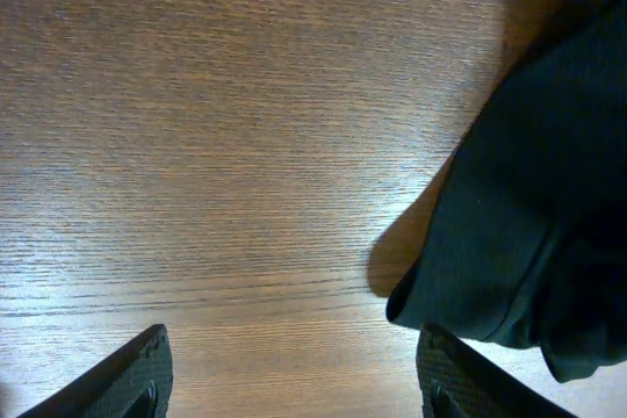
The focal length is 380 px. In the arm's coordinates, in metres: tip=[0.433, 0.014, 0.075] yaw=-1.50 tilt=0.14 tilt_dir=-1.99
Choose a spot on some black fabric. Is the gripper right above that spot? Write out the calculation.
Black fabric: at (540, 268)
Spot straight below the gripper: (271, 191)
Offset right in the picture ~ 0.147 m
Offset up in the picture ~ -0.054 m
Picture right, in the arm's axes = (cos(yaw), sin(yaw)) = (cos(-1.50), sin(-1.50)) = (0.071, -0.997)
Picture up, in the arm's axes = (-sin(yaw), cos(yaw)) = (0.997, 0.071)
Move = offset right * picture right + offset up * picture up = 0.147 * (0.071, -0.997) + (-0.054) * (0.997, 0.071) = (-0.043, -0.150) m
Target = tip + move = (0.433, 0.014) + (-0.043, -0.150) = (0.390, -0.136) m
Length of the move = sqrt((-0.043)**2 + (-0.150)**2) = 0.156 m
Lined up (within 0.02 m)? 0.156 >= 0.02, so no
